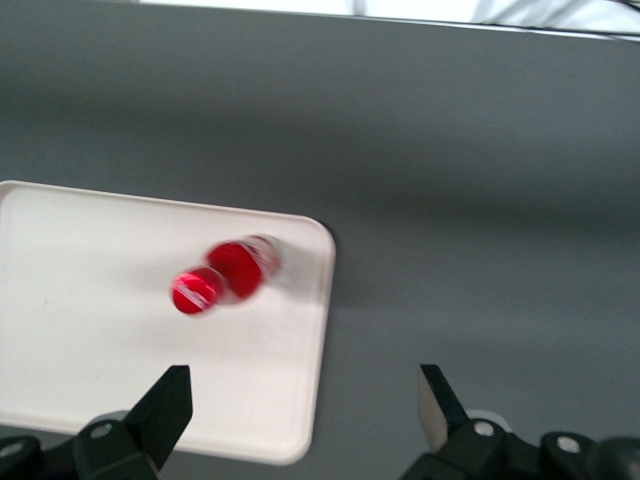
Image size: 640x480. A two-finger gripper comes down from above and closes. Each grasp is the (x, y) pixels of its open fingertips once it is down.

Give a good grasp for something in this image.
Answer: [[214, 233], [226, 334]]

